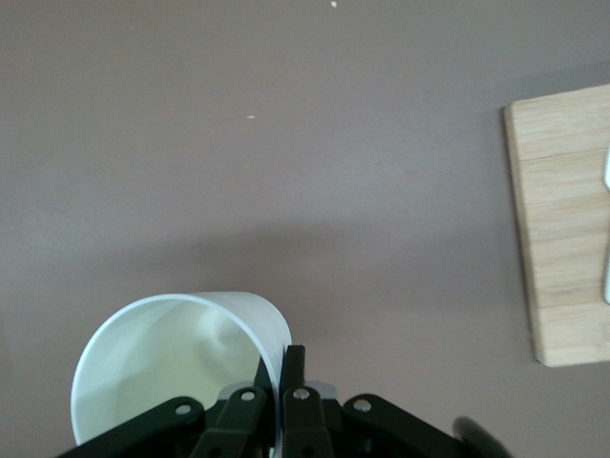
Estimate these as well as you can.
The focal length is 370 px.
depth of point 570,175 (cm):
32
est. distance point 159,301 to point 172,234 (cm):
22
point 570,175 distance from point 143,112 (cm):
39
